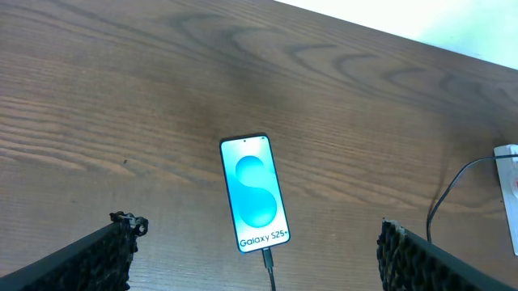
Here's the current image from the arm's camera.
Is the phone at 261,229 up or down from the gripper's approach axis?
down

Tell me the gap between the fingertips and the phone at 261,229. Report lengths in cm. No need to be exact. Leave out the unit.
28

